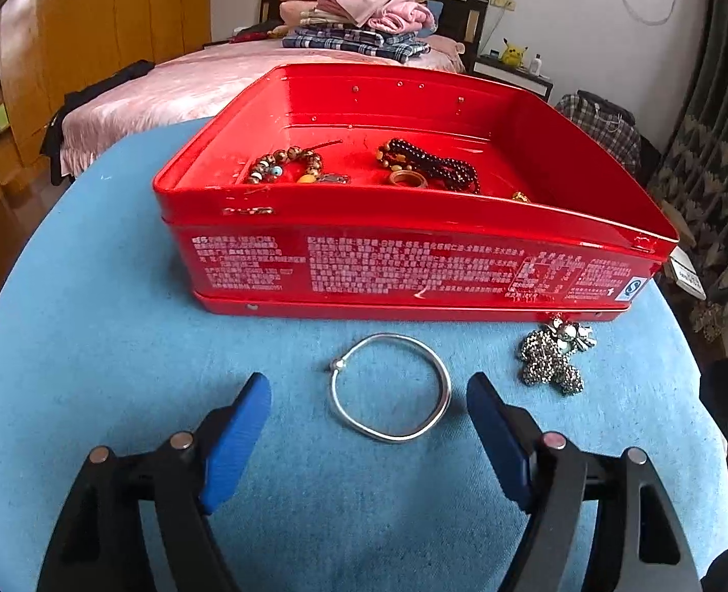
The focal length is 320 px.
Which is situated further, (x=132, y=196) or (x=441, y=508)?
(x=132, y=196)

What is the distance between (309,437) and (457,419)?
2.24 inches

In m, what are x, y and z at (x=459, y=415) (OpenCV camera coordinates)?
(0.037, 0.047, 0.114)

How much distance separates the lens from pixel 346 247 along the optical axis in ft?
0.343

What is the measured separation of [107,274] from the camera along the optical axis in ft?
0.480

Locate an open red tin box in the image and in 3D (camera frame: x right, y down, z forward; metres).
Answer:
(409,265), at (0.016, -0.011, 0.112)

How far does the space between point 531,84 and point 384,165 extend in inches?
71.49

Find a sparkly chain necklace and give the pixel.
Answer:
[553,358]

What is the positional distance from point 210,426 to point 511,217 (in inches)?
4.37

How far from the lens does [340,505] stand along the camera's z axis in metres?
0.091

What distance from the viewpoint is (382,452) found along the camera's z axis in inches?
4.09

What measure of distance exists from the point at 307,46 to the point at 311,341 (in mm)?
1425

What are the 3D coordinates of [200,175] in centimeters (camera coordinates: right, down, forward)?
(-7.5, -5.5, 12.3)

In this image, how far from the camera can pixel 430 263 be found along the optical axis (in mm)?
111

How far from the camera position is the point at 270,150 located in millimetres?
229

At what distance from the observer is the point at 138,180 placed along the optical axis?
216mm

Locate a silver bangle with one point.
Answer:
(390,387)

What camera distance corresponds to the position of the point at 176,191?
0.084 meters

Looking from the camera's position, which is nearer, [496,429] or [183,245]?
[496,429]

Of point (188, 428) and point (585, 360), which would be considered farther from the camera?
point (585, 360)

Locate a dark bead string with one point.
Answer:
(432, 163)
